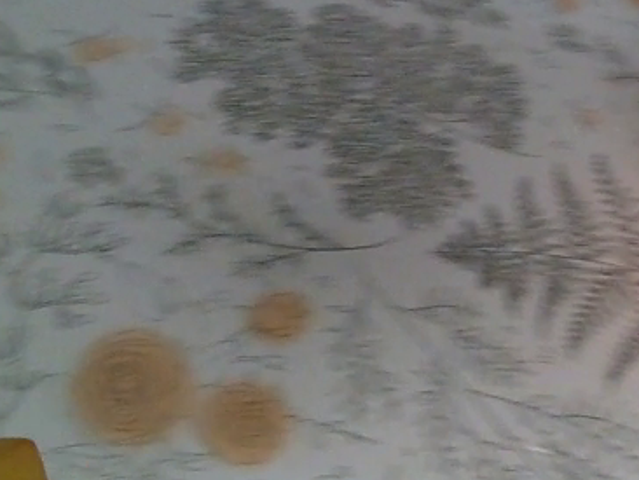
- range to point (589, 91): 298 mm
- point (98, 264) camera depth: 255 mm
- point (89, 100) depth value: 282 mm
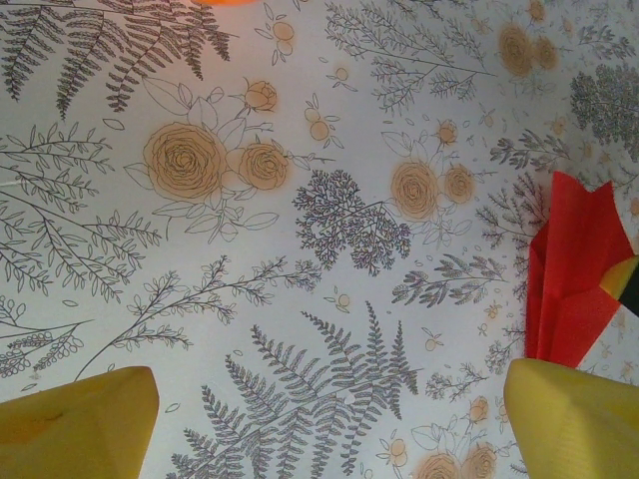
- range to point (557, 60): 354 mm
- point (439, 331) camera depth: 264 mm
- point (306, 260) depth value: 223 mm
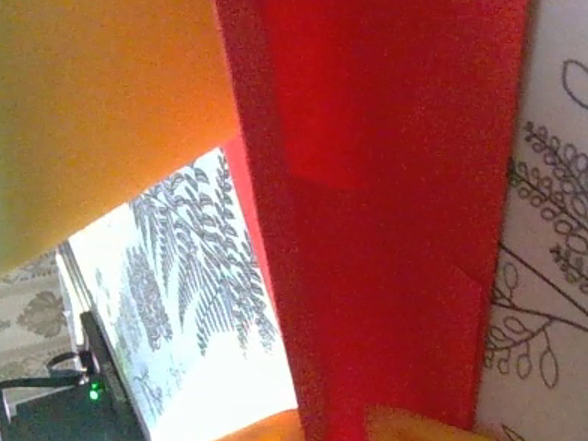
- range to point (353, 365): 87 mm
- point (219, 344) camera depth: 188 mm
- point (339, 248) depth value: 84 mm
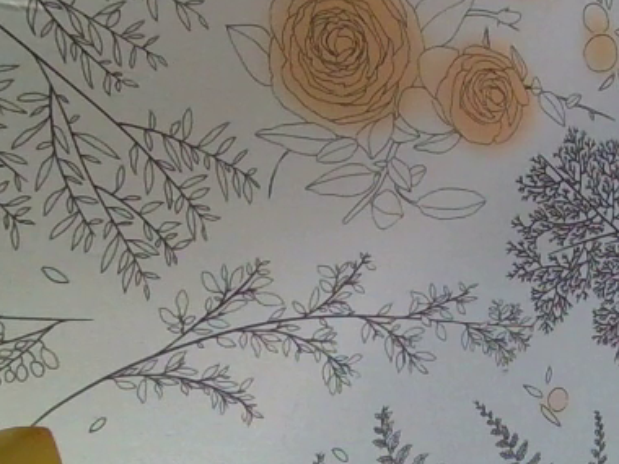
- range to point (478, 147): 167 mm
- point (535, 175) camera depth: 174 mm
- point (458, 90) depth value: 165 mm
